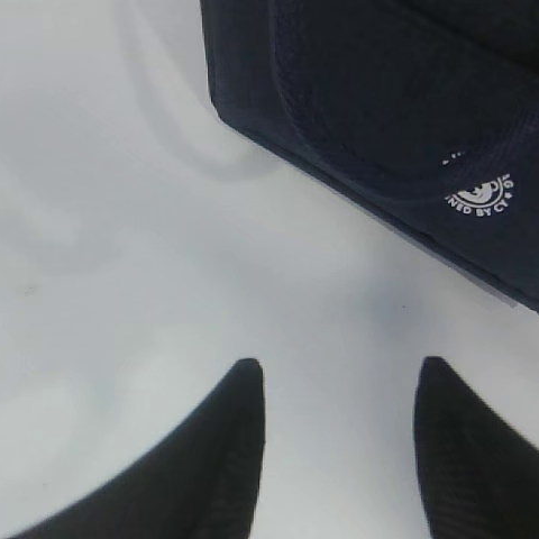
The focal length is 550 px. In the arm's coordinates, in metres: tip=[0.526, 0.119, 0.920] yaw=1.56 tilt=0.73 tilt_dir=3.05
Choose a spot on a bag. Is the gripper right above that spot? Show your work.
Bag: at (420, 101)
Where the gripper would land: (312, 440)
Error right in the image ≈ 0.038 m
Error up in the image ≈ 0.126 m
Image right, in the arm's axes = (cos(yaw), sin(yaw)) = (cos(1.56), sin(1.56)) = (0.011, 1.000)
Image up, in the arm's axes = (-sin(yaw), cos(yaw)) = (-1.000, 0.011)
Move = error right × image right + error up × image up = 0.038 × (0.011, 1.000) + 0.126 × (-1.000, 0.011) = (-0.126, 0.039) m
New position = tip + move = (0.526, 0.119) + (-0.126, 0.039) = (0.400, 0.158) m
Distance to move = √((-0.126)² + 0.039²) = 0.132 m
Lined up (within 0.02 m)? 0.132 ≥ 0.02, so no
